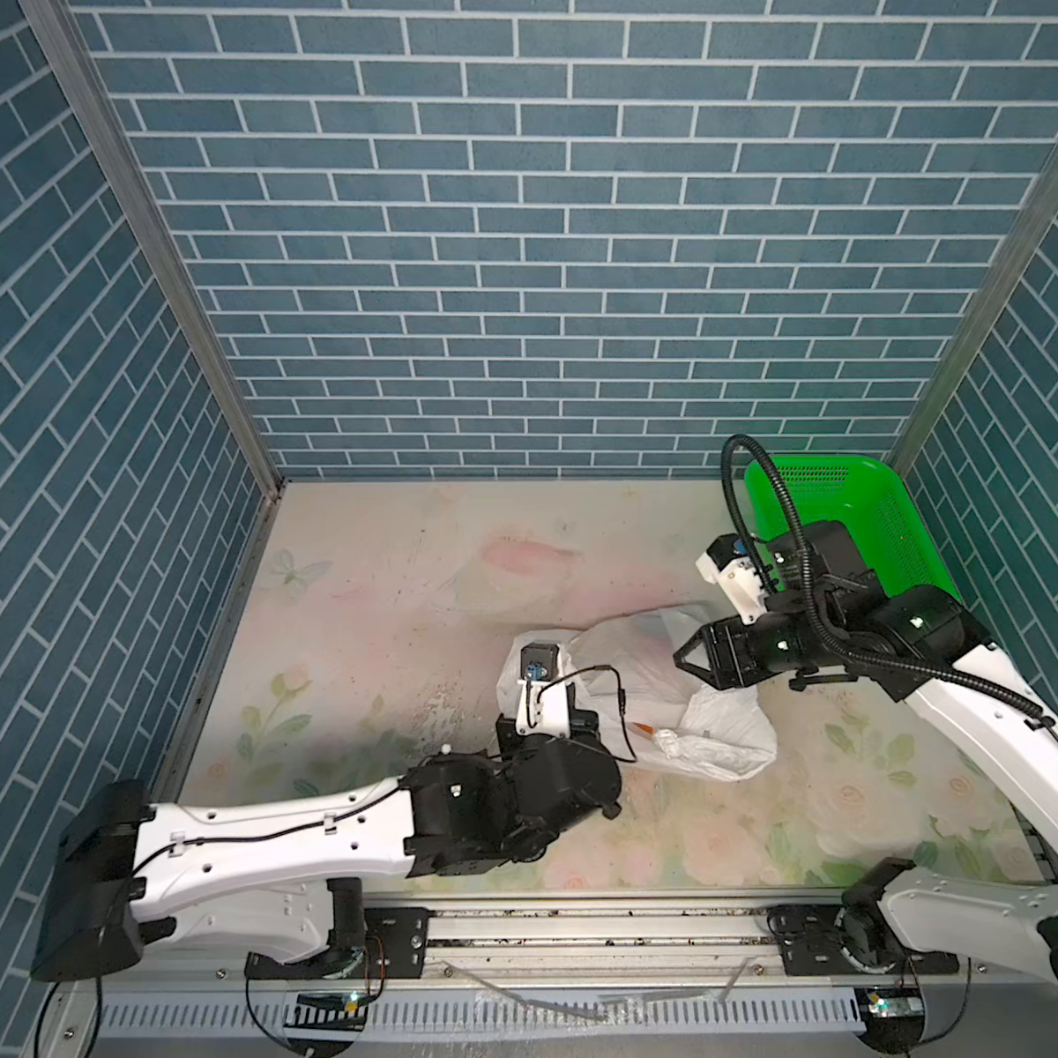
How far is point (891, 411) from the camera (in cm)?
116.2
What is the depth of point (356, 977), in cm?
72.4
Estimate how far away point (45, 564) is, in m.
0.716
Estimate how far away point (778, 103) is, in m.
0.794
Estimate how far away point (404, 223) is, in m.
0.903
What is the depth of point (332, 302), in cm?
99.6
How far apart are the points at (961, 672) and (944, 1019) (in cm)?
51.3
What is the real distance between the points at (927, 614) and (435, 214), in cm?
78.6
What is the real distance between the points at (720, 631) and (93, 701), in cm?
75.0
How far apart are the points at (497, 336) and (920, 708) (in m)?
0.802
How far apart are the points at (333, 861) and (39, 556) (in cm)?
51.7
